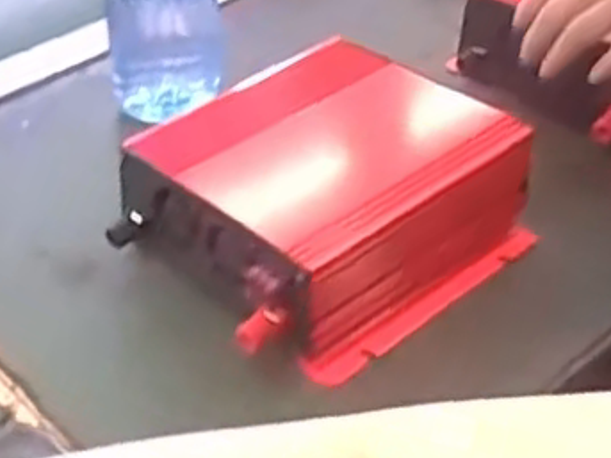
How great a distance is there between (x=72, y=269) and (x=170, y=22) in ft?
0.595

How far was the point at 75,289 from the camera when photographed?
57.7cm

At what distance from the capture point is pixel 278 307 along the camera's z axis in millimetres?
516

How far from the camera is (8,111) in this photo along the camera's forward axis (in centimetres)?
71.0

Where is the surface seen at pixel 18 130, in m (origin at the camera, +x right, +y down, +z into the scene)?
(-0.183, -0.062, 0.691)

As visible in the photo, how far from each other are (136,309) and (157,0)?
0.648 feet

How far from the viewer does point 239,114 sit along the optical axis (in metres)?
0.609

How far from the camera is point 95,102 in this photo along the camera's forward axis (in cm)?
69.2

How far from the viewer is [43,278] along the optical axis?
578 mm

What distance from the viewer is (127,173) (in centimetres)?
57.4

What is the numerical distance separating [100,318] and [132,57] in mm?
196

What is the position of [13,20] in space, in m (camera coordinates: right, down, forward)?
(-0.239, -0.171, 0.880)

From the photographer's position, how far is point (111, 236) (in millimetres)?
576

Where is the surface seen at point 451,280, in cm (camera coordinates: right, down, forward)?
(7.4, 2.6, 59.3)

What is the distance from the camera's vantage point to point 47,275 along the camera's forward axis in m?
0.579
